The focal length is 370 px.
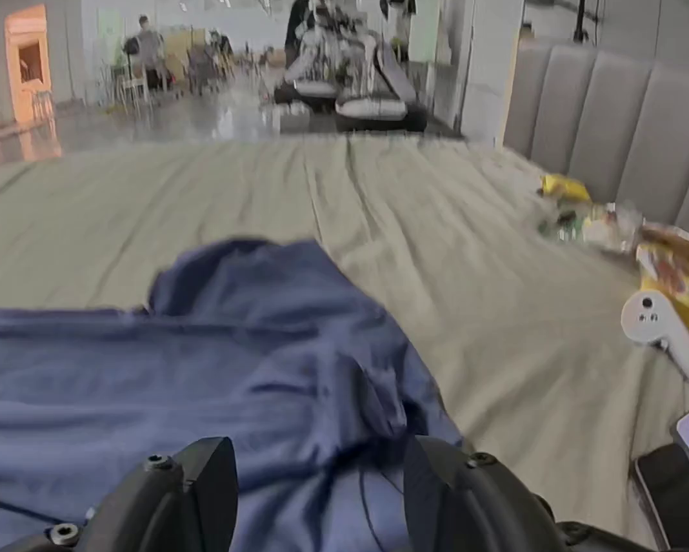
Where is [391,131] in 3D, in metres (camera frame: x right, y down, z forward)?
(0.358, -1.083, 2.609)

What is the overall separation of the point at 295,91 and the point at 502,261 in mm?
3590

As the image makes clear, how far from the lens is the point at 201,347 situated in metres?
0.281

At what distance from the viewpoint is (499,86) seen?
7.700 feet

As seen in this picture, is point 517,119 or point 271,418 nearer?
point 271,418

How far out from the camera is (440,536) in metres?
0.079

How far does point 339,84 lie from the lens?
3.689 m

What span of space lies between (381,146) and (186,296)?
68.6 centimetres

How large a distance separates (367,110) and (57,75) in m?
6.079

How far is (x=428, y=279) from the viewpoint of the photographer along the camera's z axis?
39.7 centimetres

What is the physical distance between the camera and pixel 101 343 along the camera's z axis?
27.0cm

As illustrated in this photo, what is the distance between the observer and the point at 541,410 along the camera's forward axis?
10.17 inches

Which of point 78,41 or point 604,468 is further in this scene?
point 78,41

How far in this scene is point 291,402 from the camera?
242 millimetres

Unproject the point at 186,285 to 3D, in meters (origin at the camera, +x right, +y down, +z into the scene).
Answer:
(-0.146, 0.008, 0.319)

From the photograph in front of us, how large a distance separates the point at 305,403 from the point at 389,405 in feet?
0.188

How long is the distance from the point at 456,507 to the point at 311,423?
16.5cm

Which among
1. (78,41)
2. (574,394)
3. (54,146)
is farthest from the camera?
(78,41)

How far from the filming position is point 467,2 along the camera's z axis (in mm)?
2693

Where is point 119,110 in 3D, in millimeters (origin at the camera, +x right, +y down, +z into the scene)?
(-3341, -2531, 4452)

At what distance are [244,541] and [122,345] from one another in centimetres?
19.5

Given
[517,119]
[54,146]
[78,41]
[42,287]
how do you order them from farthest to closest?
[78,41] > [54,146] > [517,119] > [42,287]

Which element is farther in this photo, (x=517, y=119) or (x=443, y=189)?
(x=517, y=119)
